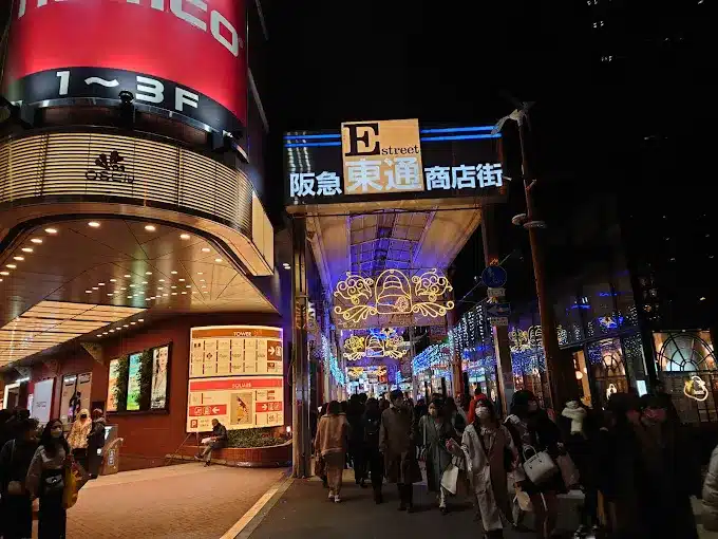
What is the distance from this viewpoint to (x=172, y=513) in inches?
320

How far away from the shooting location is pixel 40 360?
28.3 meters

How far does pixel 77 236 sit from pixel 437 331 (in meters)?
16.5

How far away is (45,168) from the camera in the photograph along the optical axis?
6254 mm

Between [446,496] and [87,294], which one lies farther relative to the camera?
[87,294]

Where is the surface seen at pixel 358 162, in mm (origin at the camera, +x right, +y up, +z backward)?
(-13, 2541, -11547)

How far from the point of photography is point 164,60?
308 inches

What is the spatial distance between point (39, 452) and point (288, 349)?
37.5 ft

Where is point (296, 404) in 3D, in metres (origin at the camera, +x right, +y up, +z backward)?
(-1.48, -3.18, -11.49)

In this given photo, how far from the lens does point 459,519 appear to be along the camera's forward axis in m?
6.96

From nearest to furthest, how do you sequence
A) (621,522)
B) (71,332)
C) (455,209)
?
(621,522)
(455,209)
(71,332)

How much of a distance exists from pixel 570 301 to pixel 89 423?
13.4 m

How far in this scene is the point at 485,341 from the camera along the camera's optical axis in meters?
18.3

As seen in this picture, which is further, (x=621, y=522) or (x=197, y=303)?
(x=197, y=303)

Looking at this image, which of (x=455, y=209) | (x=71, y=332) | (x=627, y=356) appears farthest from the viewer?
(x=71, y=332)

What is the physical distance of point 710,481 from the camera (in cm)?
290

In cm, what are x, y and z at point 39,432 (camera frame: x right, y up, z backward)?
(-450, -230, -686)

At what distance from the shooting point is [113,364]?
19.6 metres

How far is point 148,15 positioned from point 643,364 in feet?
35.5

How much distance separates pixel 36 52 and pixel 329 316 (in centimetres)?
1610

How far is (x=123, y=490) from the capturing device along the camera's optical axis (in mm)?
10422

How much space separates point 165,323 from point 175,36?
10917 mm

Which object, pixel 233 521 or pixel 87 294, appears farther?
pixel 87 294
